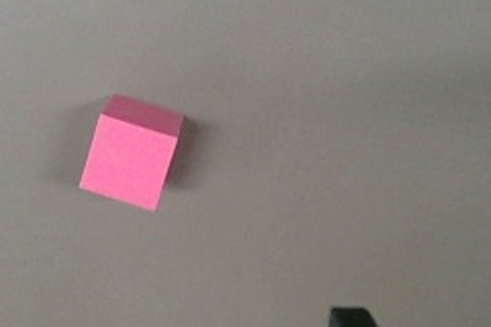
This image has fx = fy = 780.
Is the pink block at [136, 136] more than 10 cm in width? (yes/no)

no

